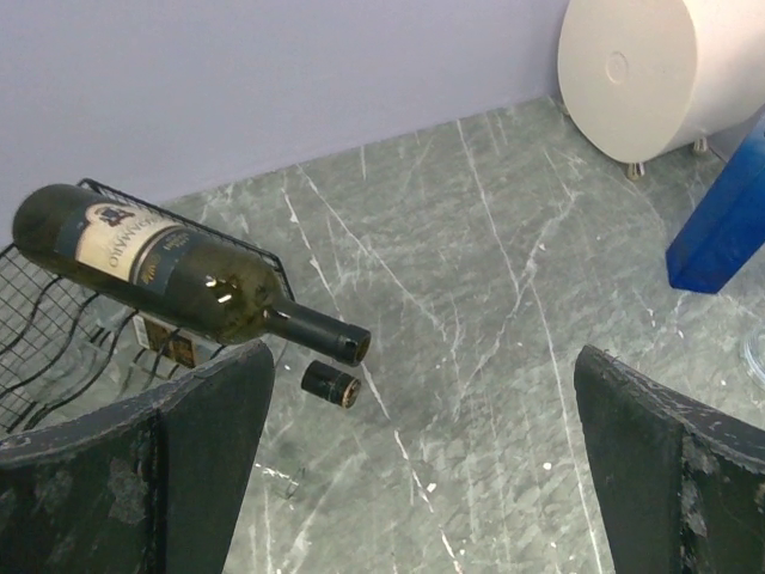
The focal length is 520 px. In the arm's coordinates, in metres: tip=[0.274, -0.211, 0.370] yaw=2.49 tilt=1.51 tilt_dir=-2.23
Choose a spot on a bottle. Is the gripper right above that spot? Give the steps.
Bottle: at (182, 275)
Going straight down, the gripper lands at: (395, 553)
Gap right in the image ≈ -0.169 m
Gap up in the image ≈ 0.150 m
Image right, in the arm's axes = (cos(yaw), sin(yaw)) = (cos(2.49), sin(2.49)) = (-0.795, 0.606)
Image up, in the arm's axes = (-sin(yaw), cos(yaw)) = (-0.606, -0.795)
Move = gap right × image right + gap up × image up = -0.169 × (-0.795, 0.606) + 0.150 × (-0.606, -0.795) = (0.043, -0.222) m
New position = tip + move = (0.274, -0.211) + (0.043, -0.222) = (0.317, -0.433) m
Length of the move = √(0.043² + (-0.222)²) = 0.226 m
Lined up (within 0.02 m)? 0.226 ≥ 0.02, so no
